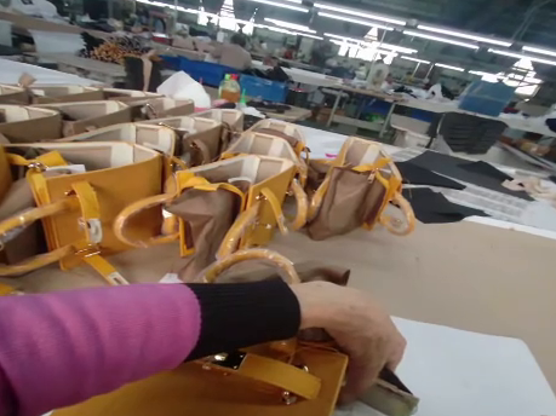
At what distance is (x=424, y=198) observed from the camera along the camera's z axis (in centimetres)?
104.0

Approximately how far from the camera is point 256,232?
602mm

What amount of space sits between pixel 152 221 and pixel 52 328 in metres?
0.457

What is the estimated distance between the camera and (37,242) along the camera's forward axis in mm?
481

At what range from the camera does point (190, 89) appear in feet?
4.975

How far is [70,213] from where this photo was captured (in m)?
0.456

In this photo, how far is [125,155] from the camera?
556mm

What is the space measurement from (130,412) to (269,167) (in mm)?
485

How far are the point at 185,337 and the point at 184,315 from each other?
1.5 centimetres

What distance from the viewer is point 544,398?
416mm

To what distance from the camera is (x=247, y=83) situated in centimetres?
413.4

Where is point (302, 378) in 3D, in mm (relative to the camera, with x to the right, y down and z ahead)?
(16, 152, 238)

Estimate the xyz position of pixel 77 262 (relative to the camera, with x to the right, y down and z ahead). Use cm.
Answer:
(-27.1, 10.0, 51.5)

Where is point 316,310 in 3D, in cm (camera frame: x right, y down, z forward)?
(2.5, 8.7, 23.0)

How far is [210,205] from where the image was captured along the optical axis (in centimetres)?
46.1

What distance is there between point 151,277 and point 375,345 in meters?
0.371
